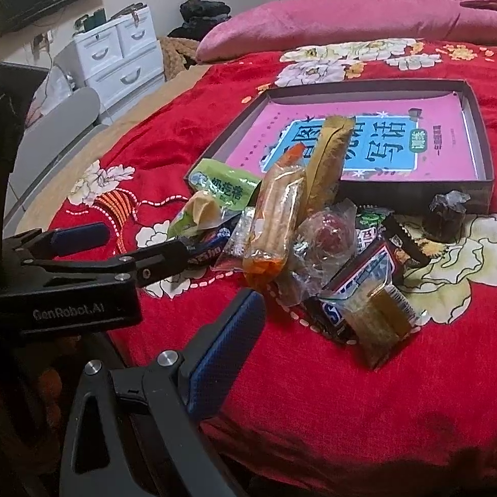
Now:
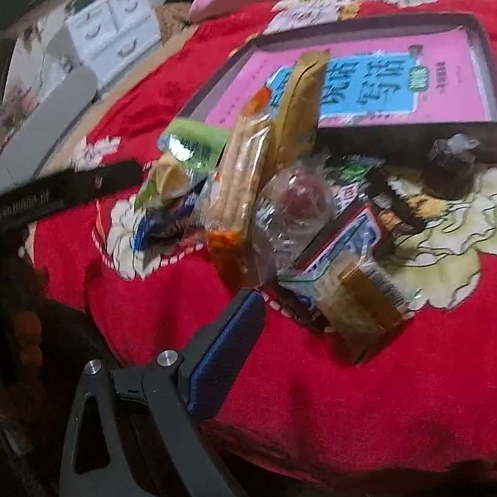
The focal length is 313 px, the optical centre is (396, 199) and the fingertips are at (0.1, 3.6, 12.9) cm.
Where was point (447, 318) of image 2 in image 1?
[447, 331]
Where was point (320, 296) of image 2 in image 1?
[352, 310]
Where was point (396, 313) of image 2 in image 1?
[408, 325]
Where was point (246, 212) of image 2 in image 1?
[287, 245]
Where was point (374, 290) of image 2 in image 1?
[394, 306]
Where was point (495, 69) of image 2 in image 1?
[484, 133]
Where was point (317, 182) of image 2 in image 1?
[345, 224]
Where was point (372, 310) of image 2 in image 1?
[390, 322]
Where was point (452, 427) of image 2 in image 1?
[453, 421]
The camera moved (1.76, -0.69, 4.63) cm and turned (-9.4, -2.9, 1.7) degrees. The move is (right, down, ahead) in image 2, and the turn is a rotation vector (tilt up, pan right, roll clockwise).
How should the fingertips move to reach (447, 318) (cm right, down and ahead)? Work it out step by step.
Match in image 1: (447, 331)
Lens distortion: too large to triangulate
Estimated depth ≈ 14.1 cm
Right of the camera ≈ 2.4 cm
Down from the camera ≈ 5.7 cm
From the fingertips = (right, down, depth) - fingertips = (2.4, 5.7, 14.1) - (0.1, 3.6, 12.9) = (2.3, 2.1, 1.2) cm
Would the fingertips close on that exact spot? no
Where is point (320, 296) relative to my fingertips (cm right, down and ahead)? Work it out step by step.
Match in image 1: (352, 310)
Lens distortion: small
Without the rotation = (352, 310) rotated by (9.4, 2.9, -1.7) degrees = (372, 255)
Parallax in x = 372 - 320 = 52 px
Pixels from centre = 372 - 396 = -24 px
Depth = (focal length * move right - pixels from centre * move ahead) / parallax = (313 * 1.76 - (-24) * 4.63) / 52 = (550.88 - (-111.12)) / 52 = 662 / 52 = 12.7 cm
Right of the camera ≈ -3.3 cm
Down from the camera ≈ 4.1 cm
From the fingertips = (right, down, depth) - fingertips = (-3.3, 4.1, 12.7) - (0.1, 3.6, 12.9) = (-3.4, 0.5, -0.2) cm
Would the fingertips close on that exact spot? maybe
